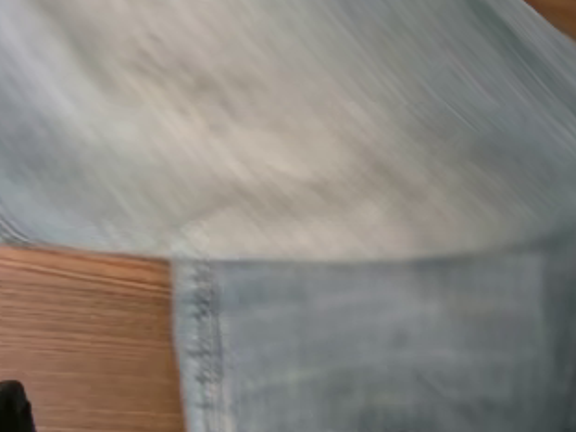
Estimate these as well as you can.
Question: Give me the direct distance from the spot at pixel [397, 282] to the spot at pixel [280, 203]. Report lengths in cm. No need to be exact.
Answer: Just about 7 cm.

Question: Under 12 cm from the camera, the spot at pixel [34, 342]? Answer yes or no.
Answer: No.

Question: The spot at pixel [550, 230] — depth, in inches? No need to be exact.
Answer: Approximately 11 in.

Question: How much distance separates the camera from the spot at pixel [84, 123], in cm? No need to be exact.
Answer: 24 cm or so.

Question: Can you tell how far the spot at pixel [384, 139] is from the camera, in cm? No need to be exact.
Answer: Roughly 26 cm from the viewpoint.

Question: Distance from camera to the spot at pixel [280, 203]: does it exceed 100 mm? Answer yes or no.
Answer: Yes.

